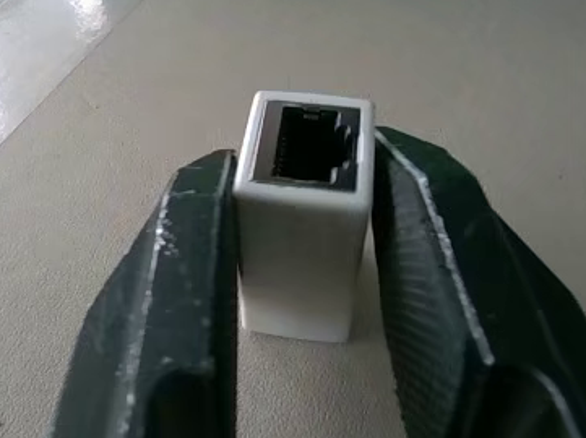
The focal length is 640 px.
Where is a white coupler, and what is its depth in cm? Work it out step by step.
Pixel: (296, 242)
Edge pixels: (288, 337), (313, 95)
Apparent size = √((313 - 288)² + (337 - 95)²) = 243 px
Physical size ≈ 3.8 cm
Distance = focal length · physical size / apparent size = 640 · 3.8 / 243 = 10.0 cm
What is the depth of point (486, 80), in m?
0.15
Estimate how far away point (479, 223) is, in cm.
7.0
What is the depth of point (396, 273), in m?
0.09
